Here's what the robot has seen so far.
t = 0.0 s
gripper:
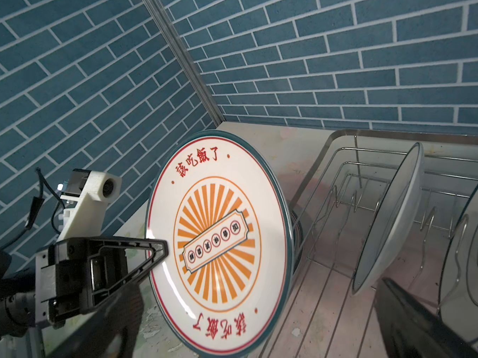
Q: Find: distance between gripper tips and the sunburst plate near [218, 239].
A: About 5.2 in straight-line.
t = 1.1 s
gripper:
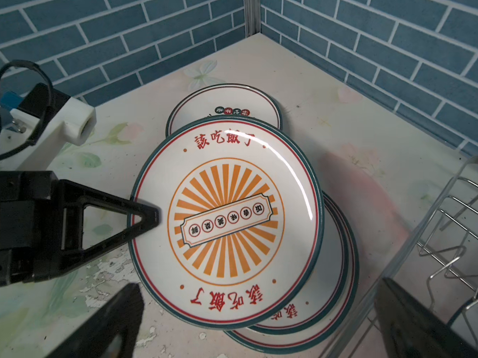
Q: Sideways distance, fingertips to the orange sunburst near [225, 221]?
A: Estimate: 1.0 in left.
